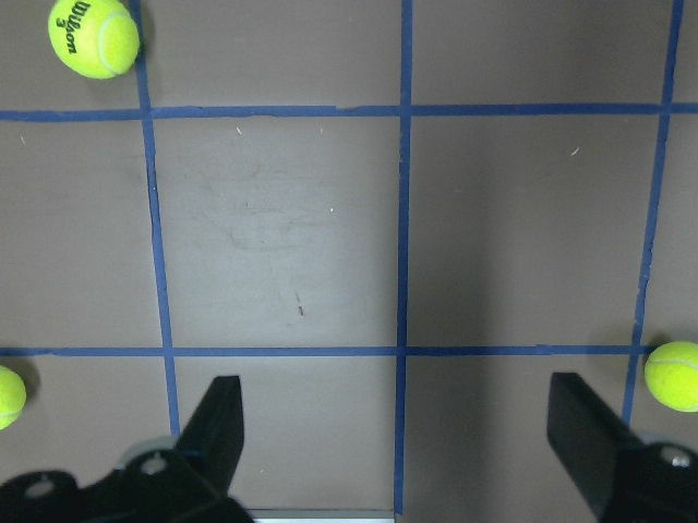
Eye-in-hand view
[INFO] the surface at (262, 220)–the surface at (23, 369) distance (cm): 30
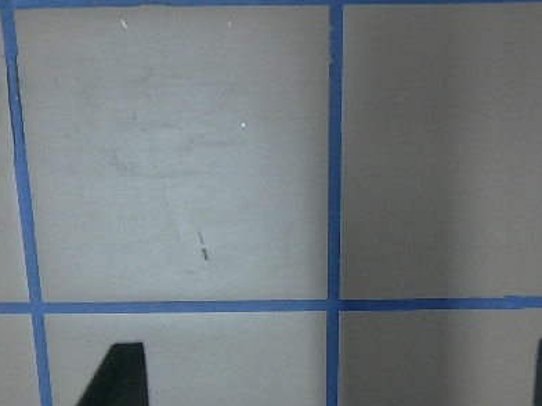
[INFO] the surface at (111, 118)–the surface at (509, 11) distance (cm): 30
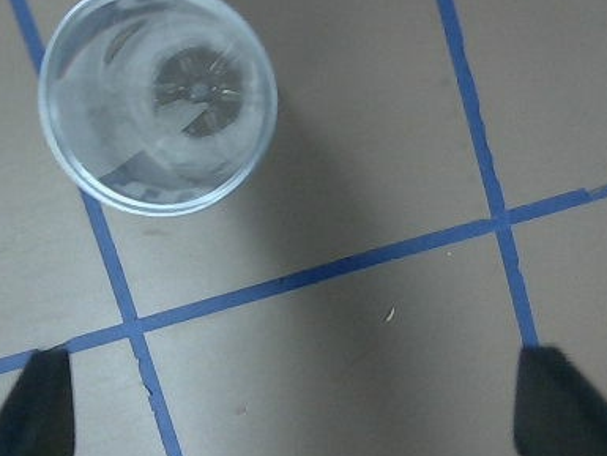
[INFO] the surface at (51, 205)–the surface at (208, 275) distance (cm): 11
